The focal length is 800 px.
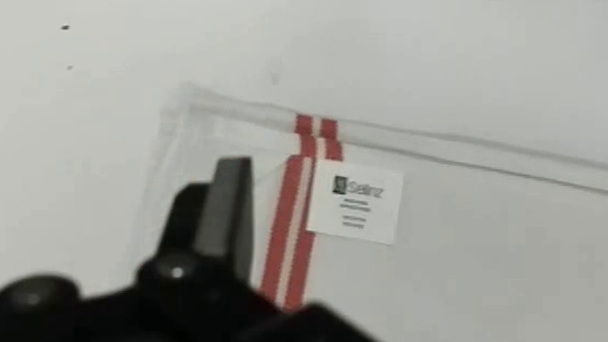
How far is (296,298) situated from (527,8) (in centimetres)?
22.1

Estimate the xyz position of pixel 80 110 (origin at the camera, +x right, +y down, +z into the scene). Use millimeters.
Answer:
(-126, -35, 451)

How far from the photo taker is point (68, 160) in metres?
0.450

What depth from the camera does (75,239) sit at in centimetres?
44.9

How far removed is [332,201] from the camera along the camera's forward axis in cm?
46.1

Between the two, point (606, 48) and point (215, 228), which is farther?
point (606, 48)

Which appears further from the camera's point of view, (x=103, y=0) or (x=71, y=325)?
(x=103, y=0)

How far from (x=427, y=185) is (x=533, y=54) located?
10.3cm

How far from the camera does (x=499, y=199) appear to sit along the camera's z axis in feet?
1.544

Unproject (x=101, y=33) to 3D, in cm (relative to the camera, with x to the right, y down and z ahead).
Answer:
(-11.6, -7.9, 45.3)

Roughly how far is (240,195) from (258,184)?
319 millimetres

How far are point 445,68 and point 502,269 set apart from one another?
0.401 feet

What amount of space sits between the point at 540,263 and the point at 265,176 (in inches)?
6.66

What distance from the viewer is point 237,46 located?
45.9 centimetres

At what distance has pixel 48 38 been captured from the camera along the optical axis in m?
0.450

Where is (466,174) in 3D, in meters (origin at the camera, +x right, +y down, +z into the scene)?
(0.096, 0.002, 0.469)

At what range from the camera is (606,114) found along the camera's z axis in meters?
0.478

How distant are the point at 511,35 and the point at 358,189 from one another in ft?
0.433

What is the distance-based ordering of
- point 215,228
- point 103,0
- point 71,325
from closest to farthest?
point 71,325, point 215,228, point 103,0

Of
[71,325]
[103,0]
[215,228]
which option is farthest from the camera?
[103,0]

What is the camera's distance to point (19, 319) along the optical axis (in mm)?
104

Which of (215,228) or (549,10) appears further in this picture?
(549,10)

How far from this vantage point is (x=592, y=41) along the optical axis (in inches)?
18.81
